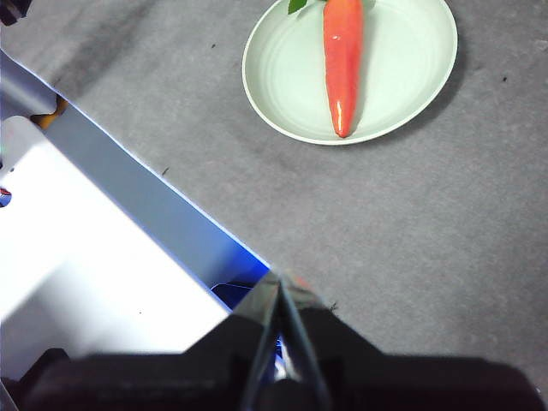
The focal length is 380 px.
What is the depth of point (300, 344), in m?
0.091
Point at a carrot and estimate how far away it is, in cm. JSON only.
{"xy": [342, 60], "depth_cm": 34.9}
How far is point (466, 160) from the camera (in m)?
0.323
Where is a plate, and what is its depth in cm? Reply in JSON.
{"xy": [402, 60], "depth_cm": 36.6}
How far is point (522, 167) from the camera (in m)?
0.309
